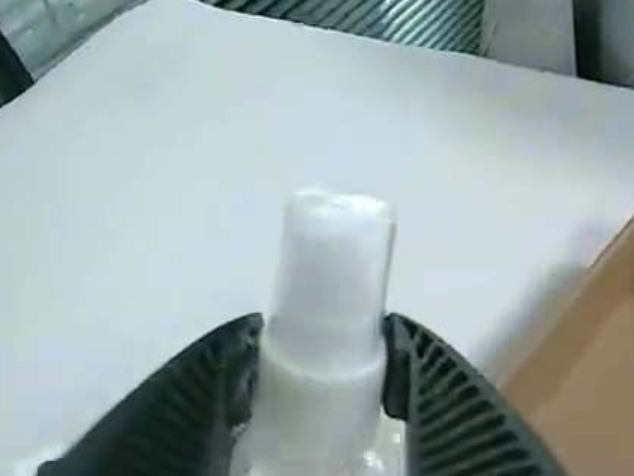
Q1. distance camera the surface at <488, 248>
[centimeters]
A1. Depth: 40.7 cm.

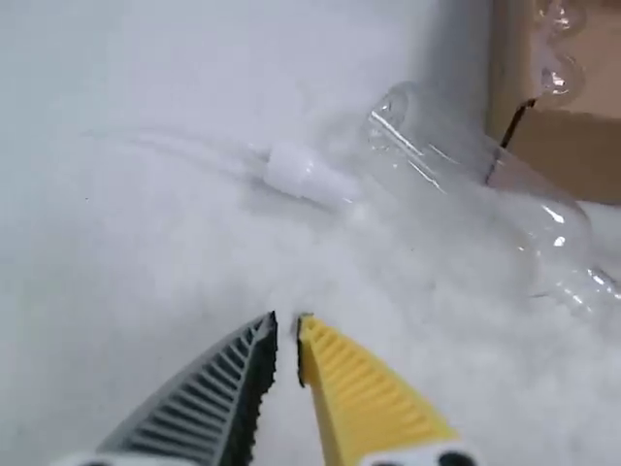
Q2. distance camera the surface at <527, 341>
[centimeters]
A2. Depth: 16.9 cm.

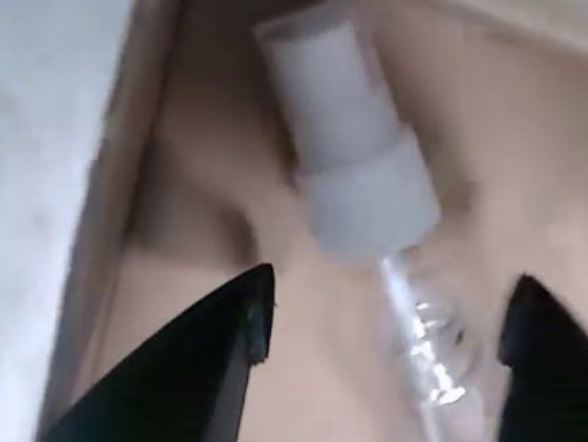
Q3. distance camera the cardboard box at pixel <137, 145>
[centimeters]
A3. Depth: 12.2 cm.

